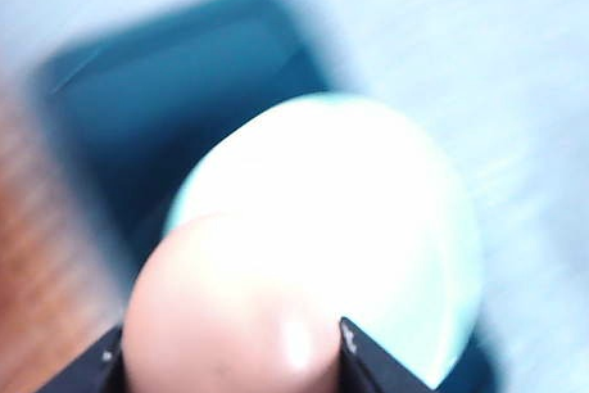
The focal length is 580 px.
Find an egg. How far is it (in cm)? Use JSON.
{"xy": [230, 328], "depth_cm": 10.1}
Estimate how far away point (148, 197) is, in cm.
28.8
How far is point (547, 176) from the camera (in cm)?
39.7
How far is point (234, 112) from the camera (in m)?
0.32
